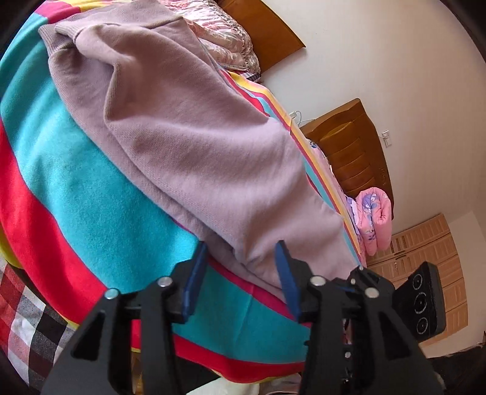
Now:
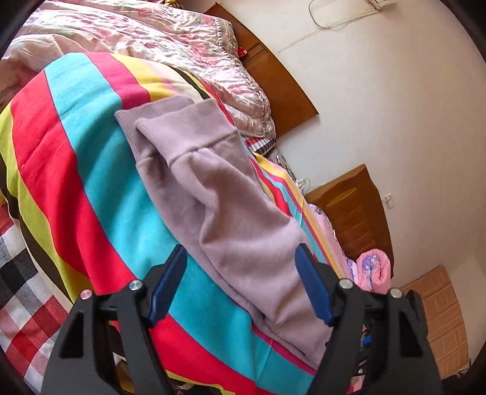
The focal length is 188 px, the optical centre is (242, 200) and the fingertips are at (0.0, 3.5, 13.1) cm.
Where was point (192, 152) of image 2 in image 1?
[104, 24]
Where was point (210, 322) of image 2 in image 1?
[123, 250]
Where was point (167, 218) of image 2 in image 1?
[70, 102]
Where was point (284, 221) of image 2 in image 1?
[258, 118]
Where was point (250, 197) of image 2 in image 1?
[197, 75]
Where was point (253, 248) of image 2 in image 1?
[200, 134]
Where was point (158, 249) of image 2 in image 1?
[53, 142]
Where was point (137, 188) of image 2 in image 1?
[49, 87]
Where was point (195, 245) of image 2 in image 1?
[100, 128]
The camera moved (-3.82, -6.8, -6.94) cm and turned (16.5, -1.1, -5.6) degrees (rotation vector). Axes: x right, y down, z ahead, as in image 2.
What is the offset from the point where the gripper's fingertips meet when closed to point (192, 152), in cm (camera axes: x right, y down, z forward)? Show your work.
Match in image 1: (104, 24)
Lens distortion: too large to triangulate
Depth by eye ≈ 16.2 cm
Right of the camera ≈ -4.6 cm
Down from the camera ≈ -4.3 cm
Offset = (right, down, depth) - fingertips = (-4.6, -4.3, 16.2) - (0.0, 3.5, 13.1) = (-4.6, -7.8, 3.1) cm
Between the fingers? no
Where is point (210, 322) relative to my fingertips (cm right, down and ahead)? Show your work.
Match in image 1: (123, 250)
Lens distortion: too large to triangulate
Depth by eye ≈ 14.8 cm
Right of the camera ≈ -3.0 cm
Down from the camera ≈ 11.6 cm
Offset = (right, down, depth) - fingertips = (-3.0, 11.6, 14.8) - (0.0, 3.5, 13.1) = (-3.0, 8.1, 1.7) cm
Between the fingers? no
